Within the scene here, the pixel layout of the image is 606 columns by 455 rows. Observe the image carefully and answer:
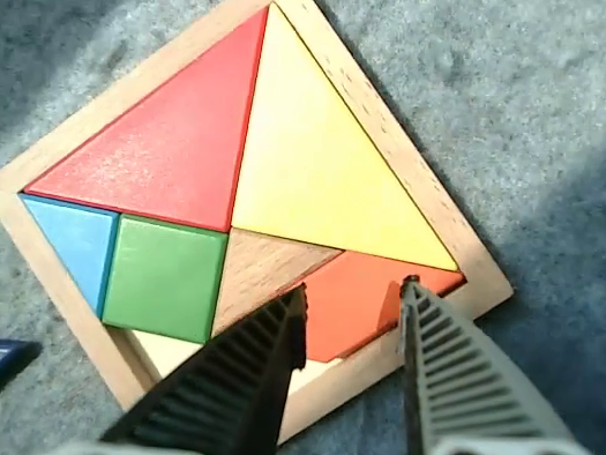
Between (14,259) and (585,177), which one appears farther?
(14,259)

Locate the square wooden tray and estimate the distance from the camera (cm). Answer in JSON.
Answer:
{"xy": [401, 161], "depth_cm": 15.2}

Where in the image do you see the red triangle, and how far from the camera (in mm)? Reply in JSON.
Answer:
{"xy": [177, 144], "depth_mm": 161}

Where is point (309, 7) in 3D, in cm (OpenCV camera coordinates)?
(0.2, -6.5, 15.5)

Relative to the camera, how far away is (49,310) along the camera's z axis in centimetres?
17.8

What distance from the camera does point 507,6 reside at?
0.506 ft

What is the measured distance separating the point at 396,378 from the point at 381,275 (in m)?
0.034

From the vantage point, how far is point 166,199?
0.162 meters

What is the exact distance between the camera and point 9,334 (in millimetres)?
181

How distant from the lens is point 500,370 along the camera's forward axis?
9.3 centimetres

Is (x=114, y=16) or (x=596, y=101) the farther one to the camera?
(x=114, y=16)

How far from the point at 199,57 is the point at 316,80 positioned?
37 mm

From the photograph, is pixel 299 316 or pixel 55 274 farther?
pixel 55 274

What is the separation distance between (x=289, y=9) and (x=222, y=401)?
0.377 ft

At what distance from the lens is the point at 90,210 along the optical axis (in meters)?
0.166

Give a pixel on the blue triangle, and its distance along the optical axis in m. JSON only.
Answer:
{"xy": [77, 243], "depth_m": 0.167}

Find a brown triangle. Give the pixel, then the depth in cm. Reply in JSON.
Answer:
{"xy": [262, 273], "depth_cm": 15.8}

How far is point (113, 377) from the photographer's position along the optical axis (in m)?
0.166

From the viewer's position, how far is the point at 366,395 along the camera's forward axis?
162 millimetres

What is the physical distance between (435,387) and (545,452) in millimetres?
22

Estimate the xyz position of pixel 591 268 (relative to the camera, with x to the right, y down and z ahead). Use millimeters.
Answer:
(86, 12, 152)
